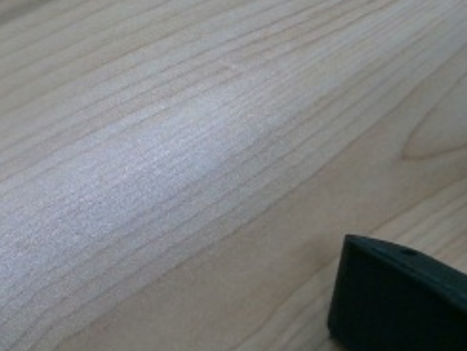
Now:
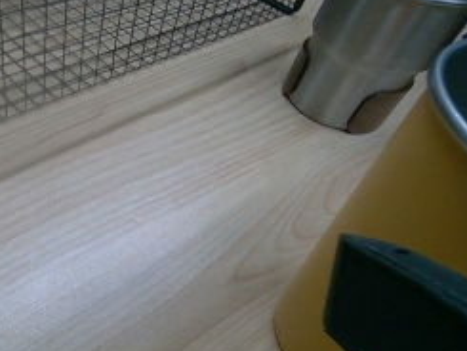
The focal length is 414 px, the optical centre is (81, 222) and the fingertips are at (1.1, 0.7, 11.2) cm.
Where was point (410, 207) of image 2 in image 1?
out of view
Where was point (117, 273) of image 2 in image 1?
[205, 148]
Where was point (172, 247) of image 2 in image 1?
[295, 107]
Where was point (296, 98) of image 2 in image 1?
out of view
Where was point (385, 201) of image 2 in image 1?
out of view
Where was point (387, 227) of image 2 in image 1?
out of view
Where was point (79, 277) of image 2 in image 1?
[144, 155]
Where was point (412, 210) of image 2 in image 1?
out of view
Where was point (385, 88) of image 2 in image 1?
out of view
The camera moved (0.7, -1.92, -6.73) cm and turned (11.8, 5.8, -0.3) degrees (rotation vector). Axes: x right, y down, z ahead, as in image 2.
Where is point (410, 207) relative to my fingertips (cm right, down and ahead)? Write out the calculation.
In image 1: out of view, so can't triangulate
Depth ≈ 9.9 cm
Right of the camera = (x - centre x) * depth / focal length = (410 - 81) * 9.9 / 414 = 7.9 cm
Down from the camera = (y - centre y) * depth / focal length = (207 - 222) * 9.9 / 414 = -0.4 cm
Offset = (right, down, depth) - fingertips = (7.9, -0.4, 9.9) - (1.1, 0.7, 11.2) = (6.8, -1.1, -1.3) cm
Would closing now pinch that exact spot? no
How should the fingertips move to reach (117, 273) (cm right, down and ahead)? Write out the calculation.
In image 1: (205, 148)
Lens distortion: small
Corrected for the turn = (205, 148) rotated by (-11.8, -5.8, 0.3) degrees = (159, 235)
Parallax in x = 159 - 117 = 42 px
Pixels from centre = 159 - 81 = 78 px
Depth = (focal length * move right - pixels from centre * move ahead) / parallax = (414 * 0.7 - 78 * (-6.73)) / 42 = (289.8 - (-524.94)) / 42 = 814.74 / 42 = 19.4 cm
Right of the camera = (x - centre x) * depth / focal length = (117 - 81) * 19.4 / 414 = 1.7 cm
Down from the camera = (y - centre y) * depth / focal length = (273 - 222) * 19.4 / 414 = 2.4 cm
Offset = (right, down, depth) - fingertips = (1.7, 2.4, 19.4) - (1.1, 0.7, 11.2) = (0.6, 1.7, 8.2) cm
Would closing now pinch that exact spot? no
